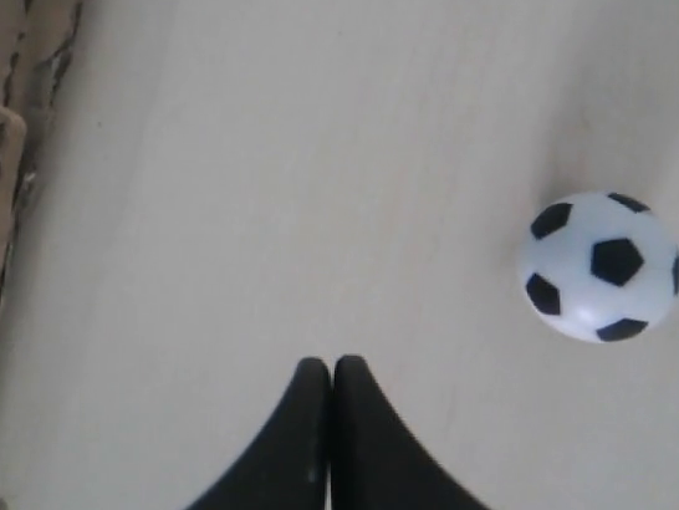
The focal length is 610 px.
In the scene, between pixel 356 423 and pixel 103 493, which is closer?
pixel 356 423

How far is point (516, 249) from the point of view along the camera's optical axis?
0.17 m

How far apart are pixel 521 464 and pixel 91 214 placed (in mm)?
142

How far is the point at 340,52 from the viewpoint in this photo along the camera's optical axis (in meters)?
0.16

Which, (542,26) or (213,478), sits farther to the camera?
(213,478)

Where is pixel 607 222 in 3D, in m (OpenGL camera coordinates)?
(0.060, 0.007, -0.138)

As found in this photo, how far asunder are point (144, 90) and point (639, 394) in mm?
160

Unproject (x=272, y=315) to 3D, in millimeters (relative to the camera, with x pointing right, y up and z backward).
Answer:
(-19, -17, -175)

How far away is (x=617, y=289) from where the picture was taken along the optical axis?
13.3 cm

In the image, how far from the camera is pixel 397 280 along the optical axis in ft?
0.56

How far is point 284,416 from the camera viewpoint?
0.09 m

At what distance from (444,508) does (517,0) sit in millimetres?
131

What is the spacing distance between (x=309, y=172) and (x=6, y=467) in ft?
0.42

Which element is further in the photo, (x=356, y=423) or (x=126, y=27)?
(x=126, y=27)

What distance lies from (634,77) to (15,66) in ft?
0.51

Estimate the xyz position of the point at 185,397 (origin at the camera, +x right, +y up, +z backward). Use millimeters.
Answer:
(-45, -42, -181)

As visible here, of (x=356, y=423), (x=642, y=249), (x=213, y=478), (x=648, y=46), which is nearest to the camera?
(x=356, y=423)

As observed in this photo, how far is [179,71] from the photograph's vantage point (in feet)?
0.54

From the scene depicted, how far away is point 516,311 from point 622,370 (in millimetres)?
34

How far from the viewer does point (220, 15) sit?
0.525 ft

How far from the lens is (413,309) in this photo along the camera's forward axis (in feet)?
0.57

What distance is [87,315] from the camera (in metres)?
0.18

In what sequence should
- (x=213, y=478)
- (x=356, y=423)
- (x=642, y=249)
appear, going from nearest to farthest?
1. (x=356, y=423)
2. (x=642, y=249)
3. (x=213, y=478)
